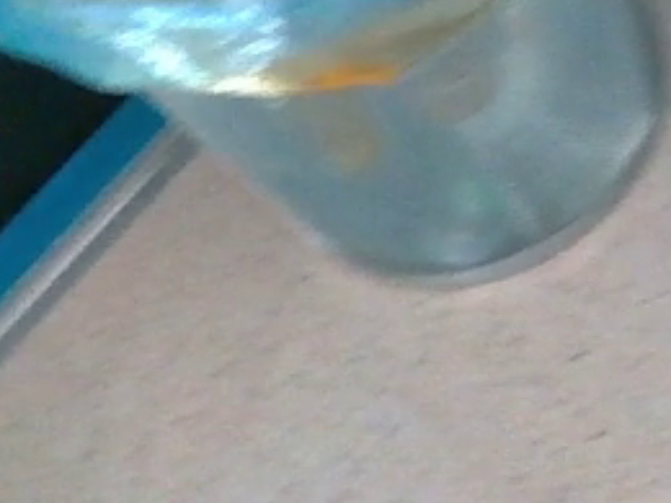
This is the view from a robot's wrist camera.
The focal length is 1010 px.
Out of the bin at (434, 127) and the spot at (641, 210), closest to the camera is the bin at (434, 127).
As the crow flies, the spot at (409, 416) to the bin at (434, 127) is fifteen centimetres.
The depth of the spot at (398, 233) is forty-five centimetres.
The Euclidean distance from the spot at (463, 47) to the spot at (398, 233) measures eleven centimetres.
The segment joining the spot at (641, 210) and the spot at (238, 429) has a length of twenty-two centimetres.
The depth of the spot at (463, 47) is thirty-six centimetres.
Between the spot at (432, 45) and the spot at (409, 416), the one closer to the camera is the spot at (432, 45).
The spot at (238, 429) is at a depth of fifty-one centimetres.
